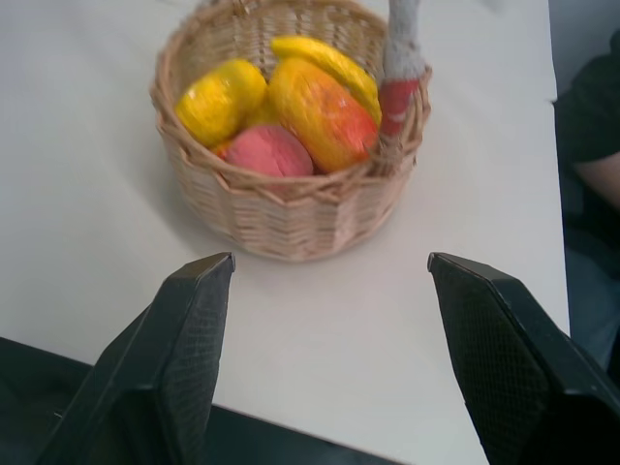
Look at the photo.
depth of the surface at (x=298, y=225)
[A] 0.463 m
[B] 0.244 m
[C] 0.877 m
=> [B] 0.244 m
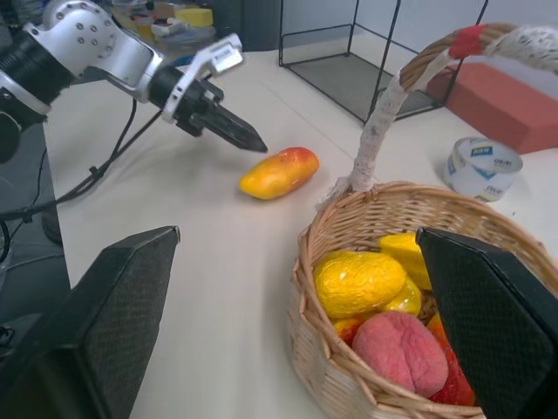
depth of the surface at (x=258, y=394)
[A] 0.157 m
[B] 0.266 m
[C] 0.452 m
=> [B] 0.266 m
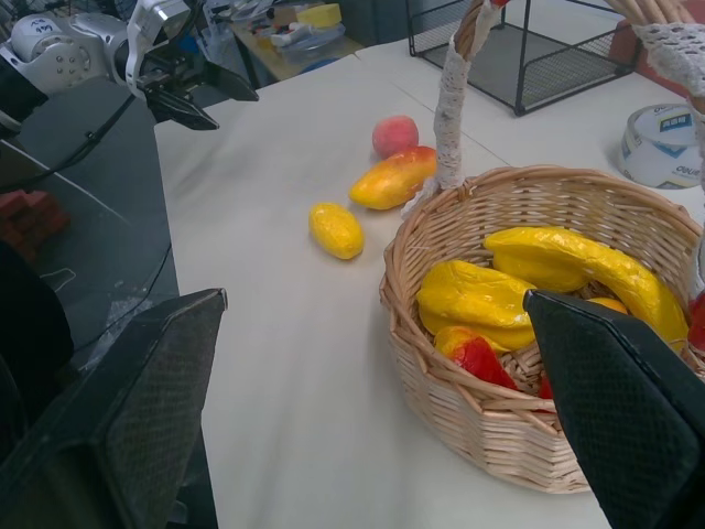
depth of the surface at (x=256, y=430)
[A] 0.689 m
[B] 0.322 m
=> [B] 0.322 m
